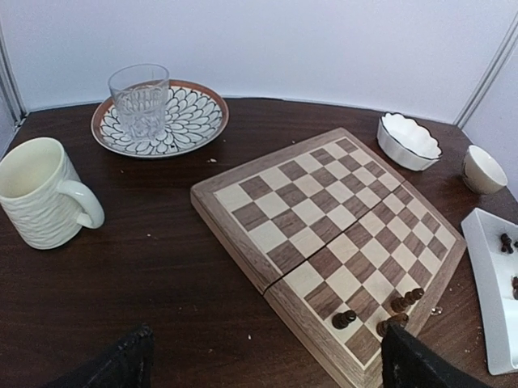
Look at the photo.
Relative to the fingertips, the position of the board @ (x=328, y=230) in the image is higher.
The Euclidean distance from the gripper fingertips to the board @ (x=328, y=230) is 0.219 m.
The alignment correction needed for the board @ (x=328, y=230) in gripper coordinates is 0.066 m to the right and 0.066 m down.
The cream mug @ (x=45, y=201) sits 0.242 m from the gripper's fingertips.
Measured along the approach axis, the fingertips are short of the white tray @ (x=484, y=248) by 0.202 m.
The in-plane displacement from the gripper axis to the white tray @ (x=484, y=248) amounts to 0.327 m to the right and 0.109 m down.
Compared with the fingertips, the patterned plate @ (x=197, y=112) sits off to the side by 0.118 m to the left.
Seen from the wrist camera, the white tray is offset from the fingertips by 0.327 m to the right.
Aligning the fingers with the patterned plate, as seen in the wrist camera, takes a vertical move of 0.047 m up.
